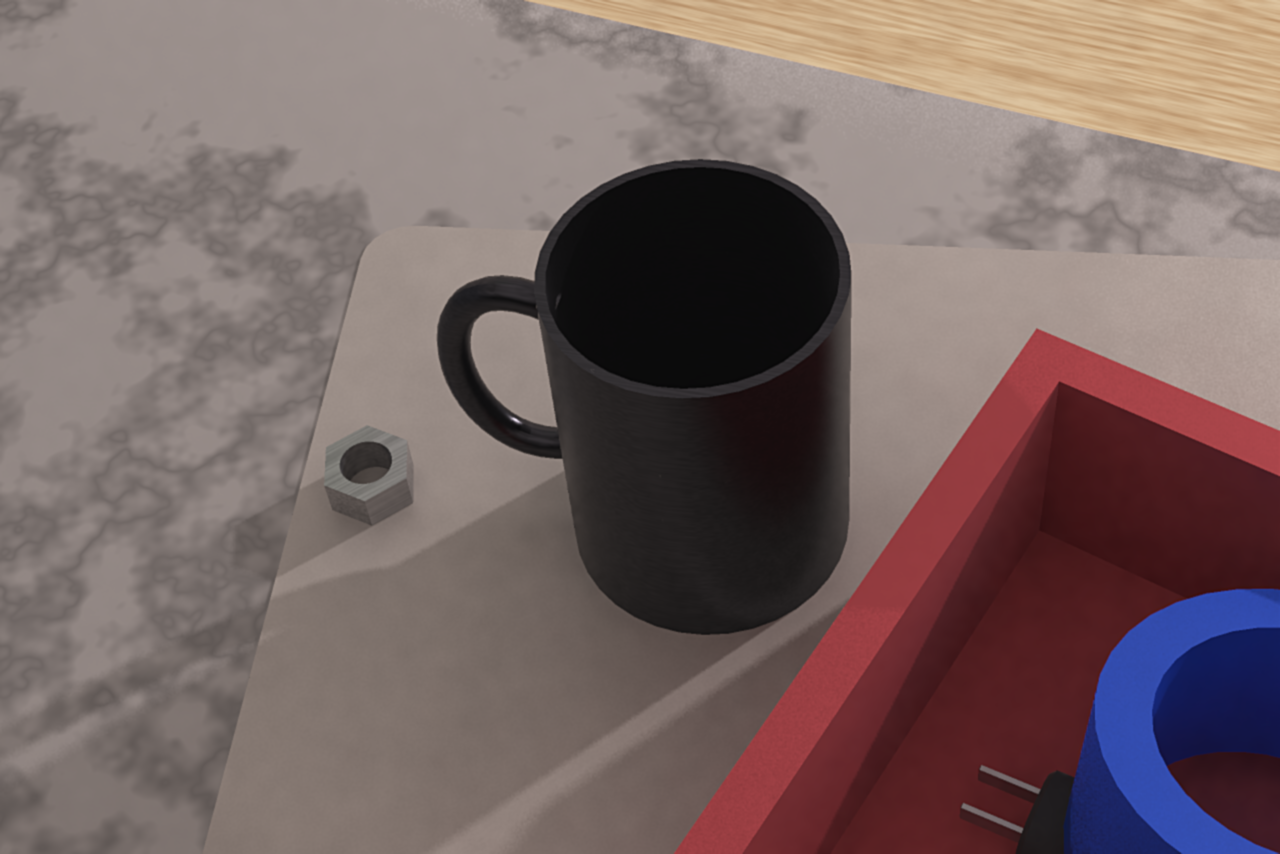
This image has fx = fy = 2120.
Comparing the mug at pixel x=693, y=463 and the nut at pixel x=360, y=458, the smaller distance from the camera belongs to the mug.
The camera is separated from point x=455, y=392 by 63cm.
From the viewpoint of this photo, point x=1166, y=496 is 59cm away.
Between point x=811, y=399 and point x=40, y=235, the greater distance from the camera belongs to point x=40, y=235.
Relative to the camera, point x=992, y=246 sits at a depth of 71cm.
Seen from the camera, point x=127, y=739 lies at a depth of 62cm.
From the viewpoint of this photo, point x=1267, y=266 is 70cm away.
